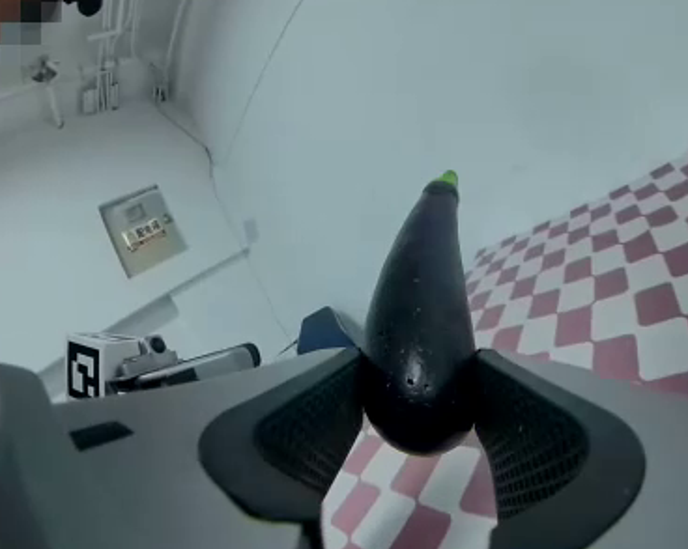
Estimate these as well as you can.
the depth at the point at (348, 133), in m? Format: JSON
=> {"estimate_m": 1.145}
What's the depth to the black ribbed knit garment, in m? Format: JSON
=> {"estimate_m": null}
